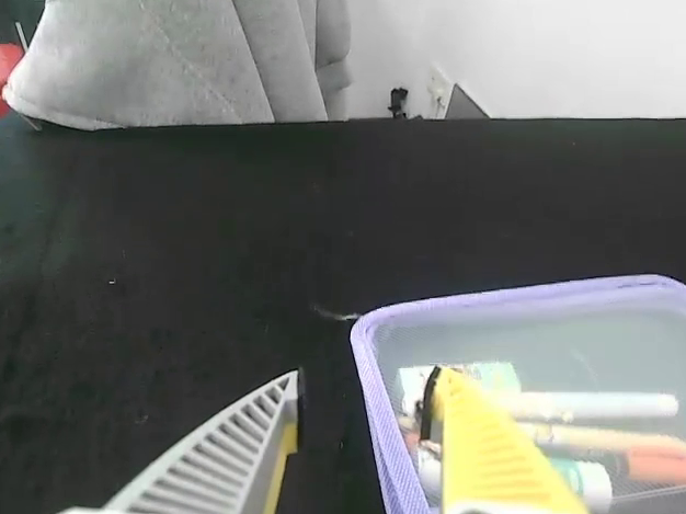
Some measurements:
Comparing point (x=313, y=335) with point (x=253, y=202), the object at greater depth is point (x=253, y=202).
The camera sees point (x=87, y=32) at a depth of 0.418 m.
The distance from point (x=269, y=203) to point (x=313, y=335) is 0.130 m.
